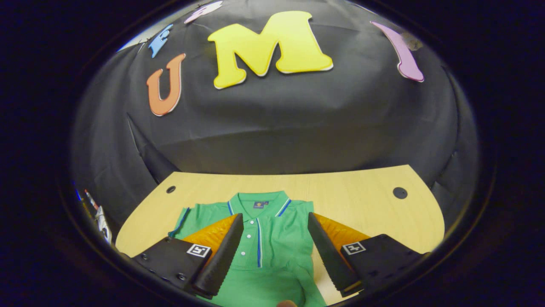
The spot at (x=167, y=193) nearer to the lens than the wooden table at (x=361, y=201)?
A) Yes
B) No
Answer:
B
How far apart, point to point, are the spot at (x=294, y=69) and the wooden table at (x=361, y=201)?
A) 16.8 in
B) 31.3 in
Answer:
A
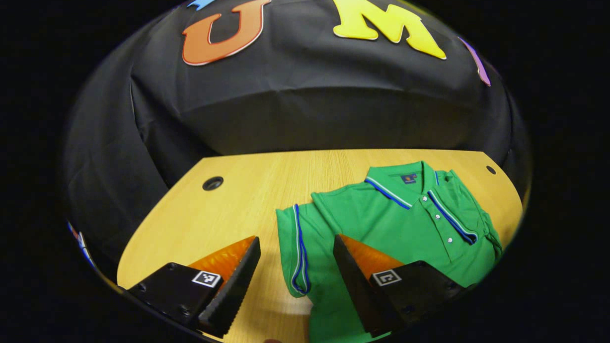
The spot at (x=221, y=258) nearer to the lens than the wooden table at (x=221, y=212)?
A) No
B) Yes
Answer:
B
How far apart, point to point, are the spot at (x=171, y=194) and the green polo shirt at (x=381, y=226)?
A) 56.5 in
B) 17.4 in
C) 31.4 in
D) 9.7 in
Answer:
B
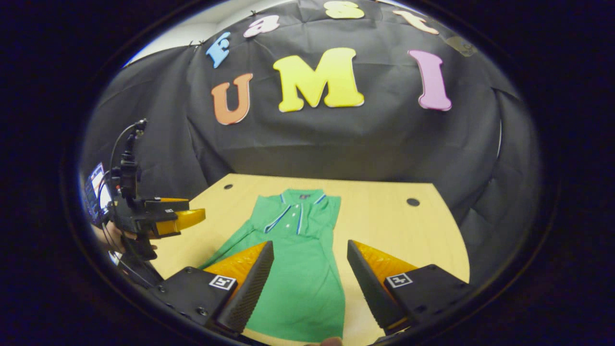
The shirt at (x=300, y=268) nearer to the lens than the spot at (x=424, y=115)?
A) Yes
B) No
Answer:
A
How far apart, point to point, are the spot at (x=311, y=165) and the shirt at (x=300, y=268)?
A) 4.5 in
B) 40.4 in
C) 9.4 in
D) 19.5 in
Answer:
D
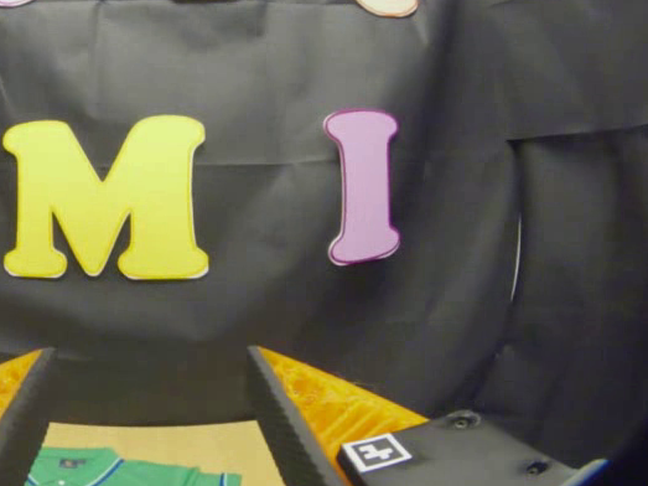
The spot at (x=193, y=401) nearer to the lens than the spot at (x=435, y=329)?
A) No
B) Yes
Answer:
B
How far apart, point to point, are the spot at (x=32, y=241) and the spot at (x=104, y=92)?
A) 7.8 in
B) 20.8 in
C) 12.7 in
D) 33.8 in
Answer:
C
